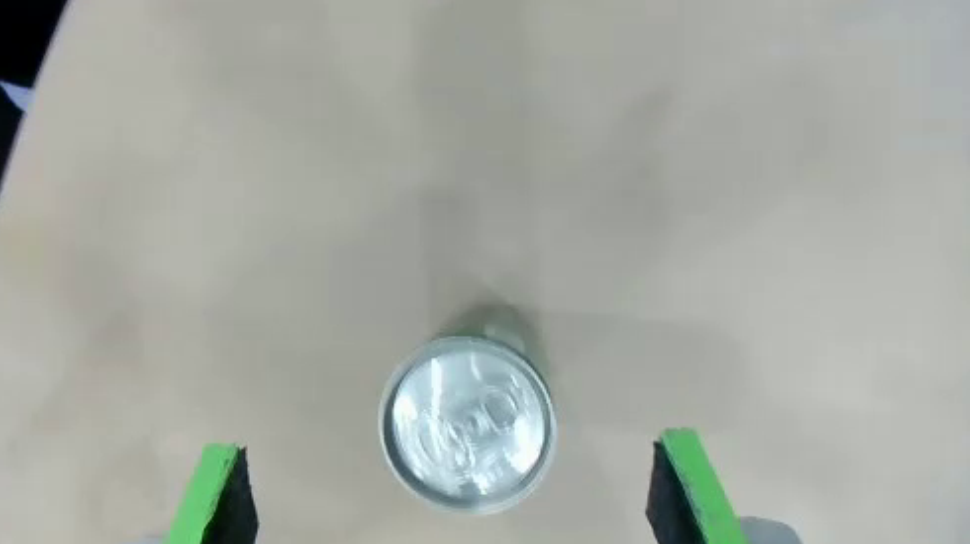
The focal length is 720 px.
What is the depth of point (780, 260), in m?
0.323
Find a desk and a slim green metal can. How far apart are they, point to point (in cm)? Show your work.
Desk: pixel (654, 70), depth: about 32.8 cm
Slim green metal can: pixel (468, 426), depth: about 20.7 cm
Difference in the image plane: about 16.8 cm
Depth difference = 32.8 - 20.7 = 12.1 cm
Total distance = sqrt(difference in the image plane^2 + depth difference^2) = sqrt(16.8^2 + 12.1^2) = 20.7 cm
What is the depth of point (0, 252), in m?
0.361
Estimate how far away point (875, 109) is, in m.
0.317
